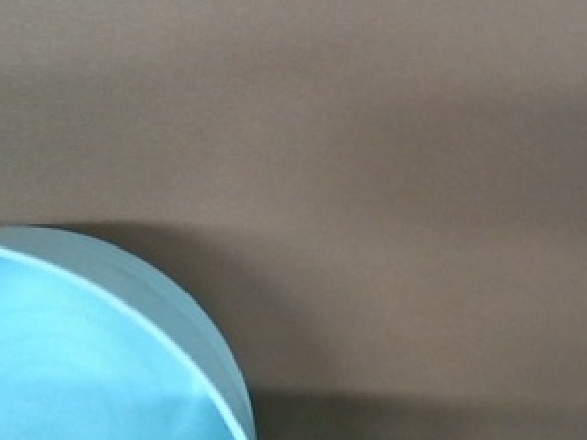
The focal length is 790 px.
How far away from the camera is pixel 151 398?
7.54 inches

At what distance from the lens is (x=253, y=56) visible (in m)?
0.168

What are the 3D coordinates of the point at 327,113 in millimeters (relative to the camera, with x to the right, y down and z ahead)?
(7, -23, 169)

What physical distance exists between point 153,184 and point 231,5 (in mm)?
43

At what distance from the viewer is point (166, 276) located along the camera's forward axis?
18.4 cm

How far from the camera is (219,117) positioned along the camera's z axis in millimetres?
172

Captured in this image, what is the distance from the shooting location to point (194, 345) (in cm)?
15.1

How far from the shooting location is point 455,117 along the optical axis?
0.166 meters

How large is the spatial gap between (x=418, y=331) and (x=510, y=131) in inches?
1.97

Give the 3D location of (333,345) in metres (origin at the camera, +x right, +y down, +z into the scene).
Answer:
(0.009, 0.029, 0.184)

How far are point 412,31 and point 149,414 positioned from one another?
109 mm

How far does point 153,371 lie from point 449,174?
83 millimetres

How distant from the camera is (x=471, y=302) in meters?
0.177

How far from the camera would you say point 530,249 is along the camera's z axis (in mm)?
172

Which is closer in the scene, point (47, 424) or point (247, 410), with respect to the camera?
point (247, 410)

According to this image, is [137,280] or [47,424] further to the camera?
[47,424]

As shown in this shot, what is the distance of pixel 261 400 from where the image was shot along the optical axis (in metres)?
0.190

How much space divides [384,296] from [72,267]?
71 millimetres

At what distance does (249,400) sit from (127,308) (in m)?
0.062

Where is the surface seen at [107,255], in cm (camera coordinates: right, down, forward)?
(-3.9, 0.7, 16.8)

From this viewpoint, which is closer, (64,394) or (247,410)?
(247,410)
